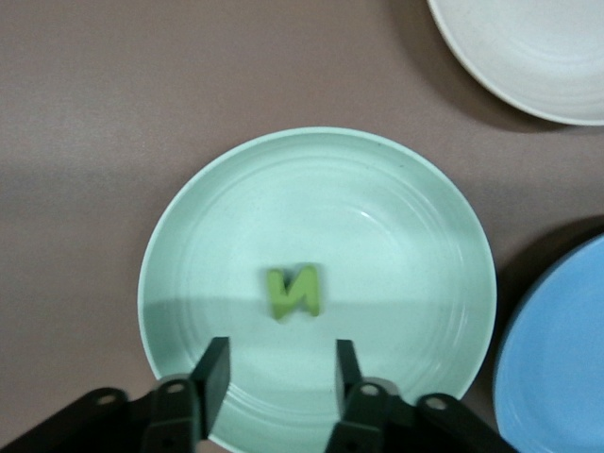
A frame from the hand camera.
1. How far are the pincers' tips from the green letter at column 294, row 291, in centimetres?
5
